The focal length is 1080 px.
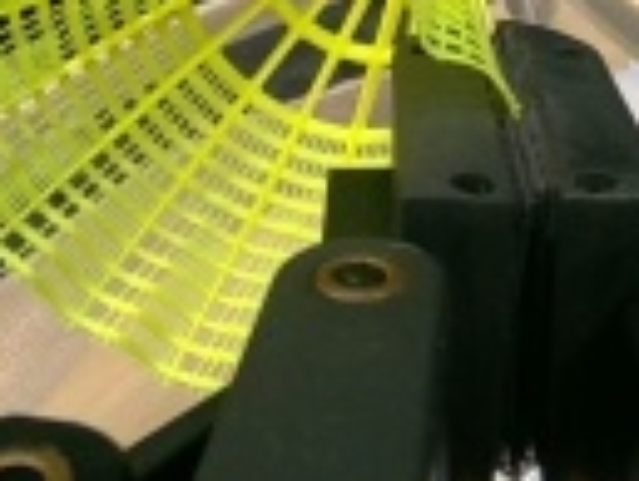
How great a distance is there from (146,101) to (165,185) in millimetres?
13

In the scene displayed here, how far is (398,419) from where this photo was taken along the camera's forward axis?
6.4cm

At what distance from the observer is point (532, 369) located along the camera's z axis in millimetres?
90

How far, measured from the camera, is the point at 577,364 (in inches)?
3.39

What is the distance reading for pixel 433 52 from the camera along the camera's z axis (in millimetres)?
120

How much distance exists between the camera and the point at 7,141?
0.149m

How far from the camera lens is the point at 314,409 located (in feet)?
0.211

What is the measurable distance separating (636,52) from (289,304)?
0.110 m

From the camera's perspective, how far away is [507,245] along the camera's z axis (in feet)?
0.276

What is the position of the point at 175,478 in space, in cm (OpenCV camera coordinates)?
(-0.9, 1.5, 7.4)

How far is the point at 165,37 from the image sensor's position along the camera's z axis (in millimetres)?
163

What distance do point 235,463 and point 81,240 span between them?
0.103 meters

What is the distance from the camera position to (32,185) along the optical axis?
5.98 inches

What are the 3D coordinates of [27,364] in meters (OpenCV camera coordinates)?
(-0.058, 0.024, 0.228)

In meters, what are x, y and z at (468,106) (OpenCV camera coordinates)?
(0.014, -0.013, 0.101)
